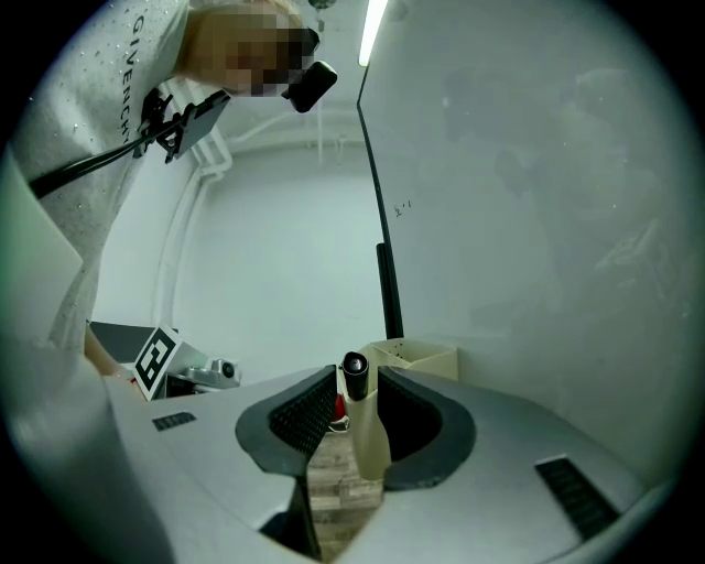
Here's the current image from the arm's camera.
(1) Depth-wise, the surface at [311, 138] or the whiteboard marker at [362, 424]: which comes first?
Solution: whiteboard marker at [362, 424]
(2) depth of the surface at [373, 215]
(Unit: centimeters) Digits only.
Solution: 185.5
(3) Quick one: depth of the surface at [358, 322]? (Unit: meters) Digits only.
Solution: 1.565
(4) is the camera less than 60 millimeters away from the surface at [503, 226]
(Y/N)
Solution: N.
